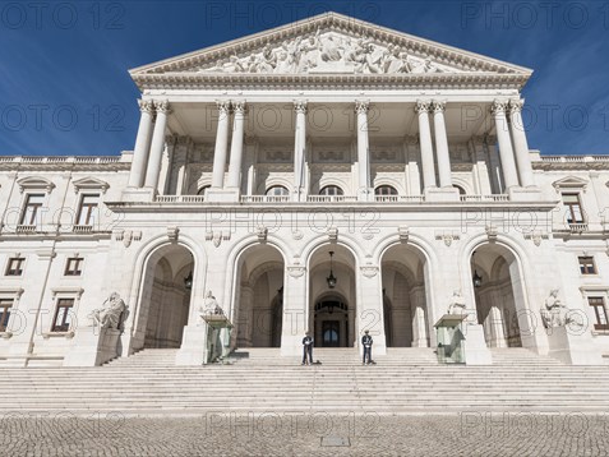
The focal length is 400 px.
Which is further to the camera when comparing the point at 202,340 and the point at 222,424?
the point at 202,340

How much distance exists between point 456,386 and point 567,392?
3.67m

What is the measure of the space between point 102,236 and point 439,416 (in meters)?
24.9

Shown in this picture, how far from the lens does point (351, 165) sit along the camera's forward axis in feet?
93.9

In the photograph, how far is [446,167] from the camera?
23.8 m

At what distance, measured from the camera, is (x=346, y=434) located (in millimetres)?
8957

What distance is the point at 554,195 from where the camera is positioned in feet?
90.7

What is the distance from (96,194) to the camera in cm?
3041

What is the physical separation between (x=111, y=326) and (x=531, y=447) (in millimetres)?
17881

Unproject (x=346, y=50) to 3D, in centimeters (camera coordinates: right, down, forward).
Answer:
(289, -1207, 2716)

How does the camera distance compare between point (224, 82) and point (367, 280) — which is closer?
point (367, 280)

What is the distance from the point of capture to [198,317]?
2026cm

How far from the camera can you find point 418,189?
89.4 feet

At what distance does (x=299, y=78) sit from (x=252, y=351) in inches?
665

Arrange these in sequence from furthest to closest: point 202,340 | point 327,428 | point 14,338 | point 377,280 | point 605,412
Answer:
1. point 14,338
2. point 377,280
3. point 202,340
4. point 605,412
5. point 327,428

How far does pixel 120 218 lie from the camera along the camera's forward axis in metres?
23.4

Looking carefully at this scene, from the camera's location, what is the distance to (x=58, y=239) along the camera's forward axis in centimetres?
2864

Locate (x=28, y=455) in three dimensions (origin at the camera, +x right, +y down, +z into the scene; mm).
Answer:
(-5024, 4146, 7727)

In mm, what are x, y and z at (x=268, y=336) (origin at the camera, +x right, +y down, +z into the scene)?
(-2283, 7032, 26493)

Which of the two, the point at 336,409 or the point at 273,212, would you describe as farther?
the point at 273,212

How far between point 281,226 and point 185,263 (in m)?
7.59

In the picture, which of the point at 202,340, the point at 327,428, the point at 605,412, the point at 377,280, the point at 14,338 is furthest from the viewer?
the point at 14,338

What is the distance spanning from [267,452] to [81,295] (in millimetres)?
23819
